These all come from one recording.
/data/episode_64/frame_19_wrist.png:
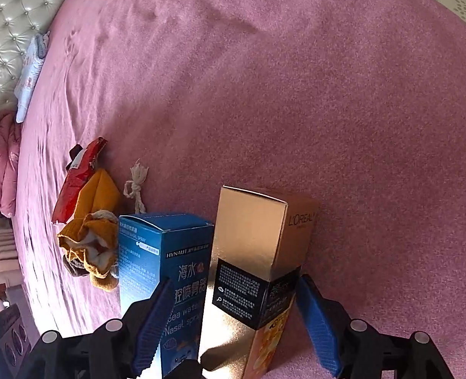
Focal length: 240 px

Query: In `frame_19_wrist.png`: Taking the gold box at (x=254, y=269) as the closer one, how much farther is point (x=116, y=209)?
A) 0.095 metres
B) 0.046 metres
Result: A)
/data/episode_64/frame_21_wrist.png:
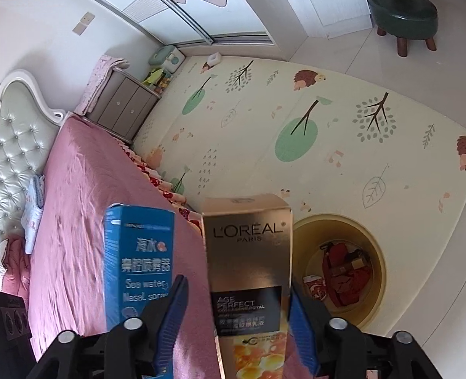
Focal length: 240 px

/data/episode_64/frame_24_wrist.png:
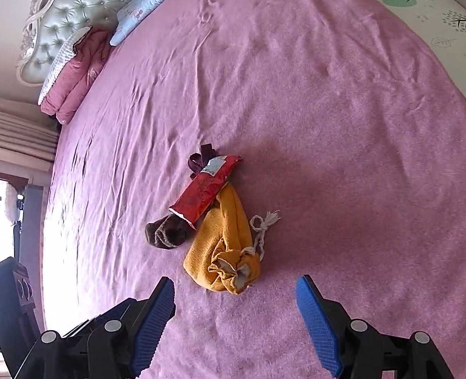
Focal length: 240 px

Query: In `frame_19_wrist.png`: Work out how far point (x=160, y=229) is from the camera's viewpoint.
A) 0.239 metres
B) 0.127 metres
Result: B)
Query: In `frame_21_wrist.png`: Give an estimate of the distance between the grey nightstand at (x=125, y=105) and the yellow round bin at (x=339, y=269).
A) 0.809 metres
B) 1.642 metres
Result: B)
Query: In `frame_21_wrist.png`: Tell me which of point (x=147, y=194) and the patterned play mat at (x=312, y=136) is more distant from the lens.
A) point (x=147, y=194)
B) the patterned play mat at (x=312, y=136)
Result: B)
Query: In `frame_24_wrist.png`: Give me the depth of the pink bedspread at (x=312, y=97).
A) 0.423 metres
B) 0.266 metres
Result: B)
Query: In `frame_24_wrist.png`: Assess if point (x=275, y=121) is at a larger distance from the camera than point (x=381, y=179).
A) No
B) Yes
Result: B)
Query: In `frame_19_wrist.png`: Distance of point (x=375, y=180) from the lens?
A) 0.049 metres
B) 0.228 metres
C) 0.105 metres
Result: C)
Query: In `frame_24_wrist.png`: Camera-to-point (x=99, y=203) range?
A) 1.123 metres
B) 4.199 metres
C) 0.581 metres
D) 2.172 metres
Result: C)
